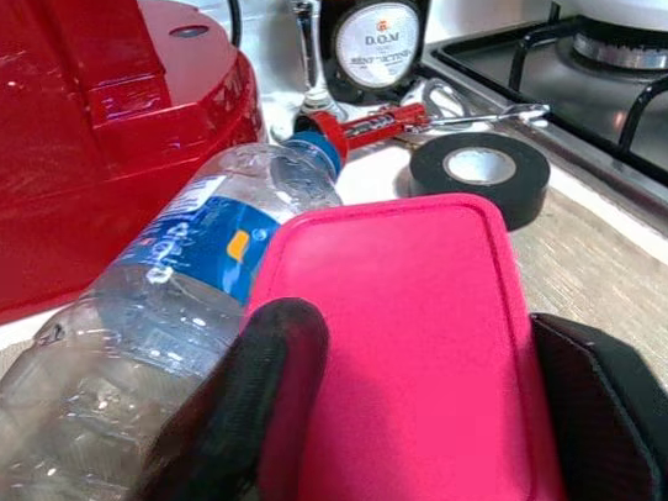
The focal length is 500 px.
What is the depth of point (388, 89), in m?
0.356
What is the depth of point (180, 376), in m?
0.126
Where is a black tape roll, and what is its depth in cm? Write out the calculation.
Position in the image: (480, 172)
Endpoints: (417, 150), (543, 195)
Apparent size = √((543 − 417)² + (195 − 150)²) = 134 px
Actual size ≈ 7.4 cm
Depth = focal length × actual size ÷ apparent size = 500 × 7.4 ÷ 134 = 27.6 cm
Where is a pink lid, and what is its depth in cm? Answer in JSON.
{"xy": [408, 352], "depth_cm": 10.5}
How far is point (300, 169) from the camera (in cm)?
19.2
